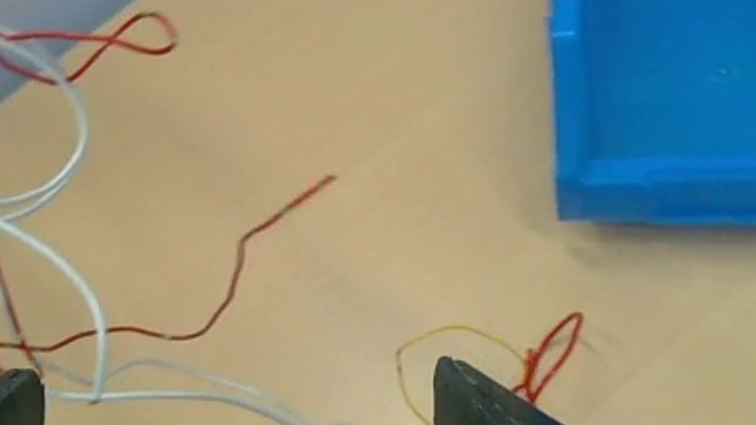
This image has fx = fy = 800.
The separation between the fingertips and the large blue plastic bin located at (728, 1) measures 439 mm.
